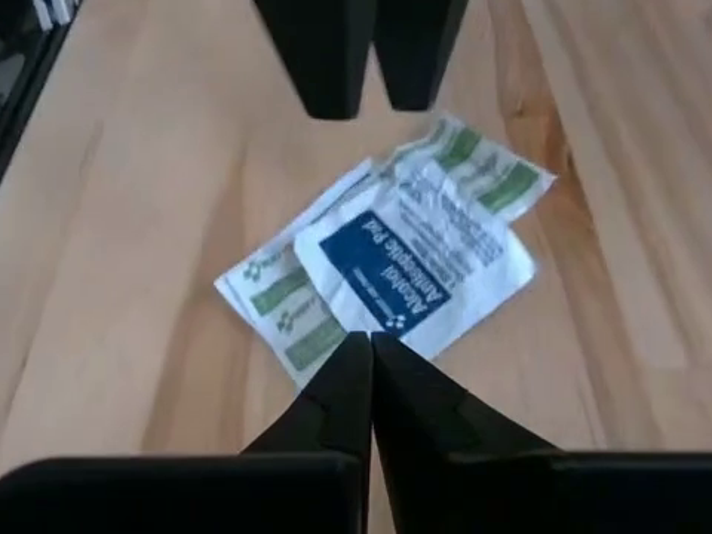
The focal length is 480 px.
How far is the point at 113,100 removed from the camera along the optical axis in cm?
21.2

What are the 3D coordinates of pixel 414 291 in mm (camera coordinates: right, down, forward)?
(15, 6, 125)

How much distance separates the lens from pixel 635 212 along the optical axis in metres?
0.125

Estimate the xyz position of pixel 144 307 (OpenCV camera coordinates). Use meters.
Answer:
(-0.068, 0.013, 0.149)

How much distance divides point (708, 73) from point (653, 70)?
0.013m

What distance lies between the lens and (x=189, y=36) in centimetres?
22.2

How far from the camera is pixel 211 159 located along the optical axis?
0.175 m

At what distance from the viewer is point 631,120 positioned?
0.139 m

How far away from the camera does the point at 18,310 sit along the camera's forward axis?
163mm

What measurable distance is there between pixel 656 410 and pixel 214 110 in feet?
0.571

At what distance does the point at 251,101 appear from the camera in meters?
0.186

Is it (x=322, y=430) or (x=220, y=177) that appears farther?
(x=220, y=177)

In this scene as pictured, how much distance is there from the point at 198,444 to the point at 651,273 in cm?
12.0

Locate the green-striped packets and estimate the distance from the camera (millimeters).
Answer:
(289, 297), 133 millimeters

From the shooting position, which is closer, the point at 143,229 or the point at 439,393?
the point at 439,393

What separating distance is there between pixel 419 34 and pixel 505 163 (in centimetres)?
4.3

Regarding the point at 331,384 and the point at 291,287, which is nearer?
the point at 331,384

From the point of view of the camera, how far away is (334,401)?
71mm

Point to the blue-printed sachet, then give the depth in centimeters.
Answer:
(383, 282), 12.8 centimeters
